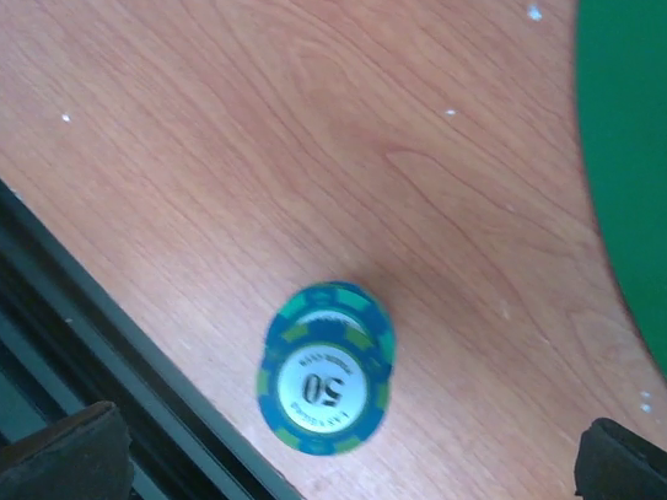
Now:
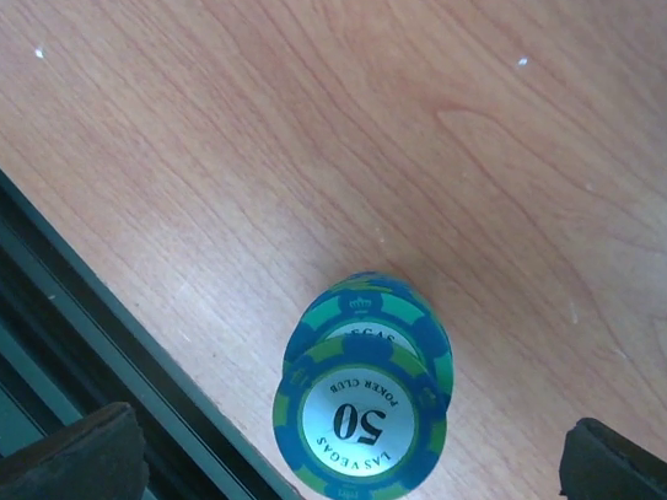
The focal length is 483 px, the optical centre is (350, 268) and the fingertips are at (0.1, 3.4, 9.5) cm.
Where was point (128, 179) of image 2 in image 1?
[138, 216]
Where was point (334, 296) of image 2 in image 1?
[301, 293]
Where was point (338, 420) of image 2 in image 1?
[306, 388]
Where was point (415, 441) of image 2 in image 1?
[366, 401]
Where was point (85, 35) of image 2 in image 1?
[103, 102]
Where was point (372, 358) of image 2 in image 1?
[331, 337]
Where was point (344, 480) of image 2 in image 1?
[313, 436]
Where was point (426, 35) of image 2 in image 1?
[374, 94]
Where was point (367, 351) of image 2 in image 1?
[326, 332]
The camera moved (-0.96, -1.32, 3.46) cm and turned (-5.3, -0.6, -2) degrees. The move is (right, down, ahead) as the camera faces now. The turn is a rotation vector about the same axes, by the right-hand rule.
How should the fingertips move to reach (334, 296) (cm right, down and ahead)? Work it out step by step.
Same point in image 1: (301, 293)
Lens distortion: small
Corrected for the turn = (301, 293) rotated by (5.3, 0.6, 2) degrees = (306, 247)
Disparity in y = 247 − 296 = -49 px
Pixels from centre = 247 − 268 = -21 px
Depth = (focal length × move down − pixels from centre × move ahead) ÷ disparity = (483 × (-1.32) − (-21) × 3.46) ÷ (-49) = (-637.56 − (-72.66)) ÷ (-49) = -564.9 ÷ (-49) = 11.5 cm
Right of the camera = (x − centre x) × depth ÷ focal length = (334 − 350) × 11.5 ÷ 483 = -0.4 cm
Down from the camera = (y − centre y) × depth ÷ focal length = (296 − 268) × 11.5 ÷ 483 = 0.7 cm
From the fingertips = (right, down, depth) − fingertips = (-0.4, 0.7, 11.5) − (0.1, 3.4, 9.5) = (-0.5, -2.7, 2.0) cm
Between the fingers? no
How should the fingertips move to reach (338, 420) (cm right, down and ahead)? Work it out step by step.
Same point in image 1: (306, 388)
Lens distortion: small
Corrected for the turn = (306, 388) rotated by (5.3, 0.6, 2) degrees = (309, 340)
Disparity in y = 340 − 420 = -80 px
Pixels from centre = 340 − 268 = 72 px
Depth = (focal length × move down − pixels from centre × move ahead) ÷ disparity = (483 × (-1.32) − 72 × 3.46) ÷ (-80) = (-637.56 − 249.12) ÷ (-80) = -886.68 ÷ (-80) = 11.1 cm
Right of the camera = (x − centre x) × depth ÷ focal length = (338 − 350) × 11.1 ÷ 483 = -0.3 cm
Down from the camera = (y − centre y) × depth ÷ focal length = (420 − 268) × 11.1 ÷ 483 = 3.5 cm
From the fingertips = (right, down, depth) − fingertips = (-0.3, 3.5, 11.1) − (0.1, 3.4, 9.5) = (-0.4, 0.1, 1.6) cm
Between the fingers? maybe
